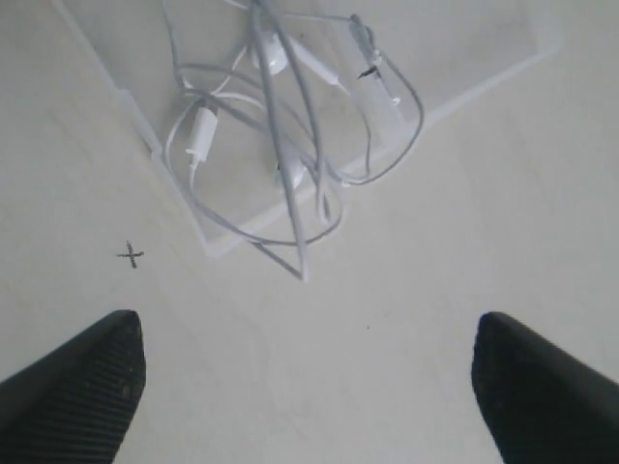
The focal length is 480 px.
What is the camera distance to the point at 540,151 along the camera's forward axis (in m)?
0.24

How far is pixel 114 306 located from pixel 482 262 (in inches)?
6.47

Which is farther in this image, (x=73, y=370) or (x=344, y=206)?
(x=344, y=206)

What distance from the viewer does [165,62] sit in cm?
19.1

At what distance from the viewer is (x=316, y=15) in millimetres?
205

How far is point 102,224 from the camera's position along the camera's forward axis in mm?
186

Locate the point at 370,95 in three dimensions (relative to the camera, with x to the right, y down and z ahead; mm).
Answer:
(28, -53, 213)

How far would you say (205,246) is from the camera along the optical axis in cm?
19.6

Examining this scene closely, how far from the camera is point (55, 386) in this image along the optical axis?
0.268 ft

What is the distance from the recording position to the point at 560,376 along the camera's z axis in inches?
3.41

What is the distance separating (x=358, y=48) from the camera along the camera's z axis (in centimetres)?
21.2

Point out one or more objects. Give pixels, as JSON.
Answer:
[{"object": "small flat transparent plastic case", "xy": [464, 40]}]

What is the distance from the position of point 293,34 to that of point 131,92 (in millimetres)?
71

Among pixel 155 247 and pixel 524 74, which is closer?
pixel 155 247

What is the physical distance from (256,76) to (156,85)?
0.133 ft

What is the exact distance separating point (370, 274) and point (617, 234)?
0.14m

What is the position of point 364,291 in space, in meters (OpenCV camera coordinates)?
(0.025, 0.035, 0.213)

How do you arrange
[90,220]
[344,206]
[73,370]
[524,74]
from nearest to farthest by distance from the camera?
1. [73,370]
2. [90,220]
3. [344,206]
4. [524,74]
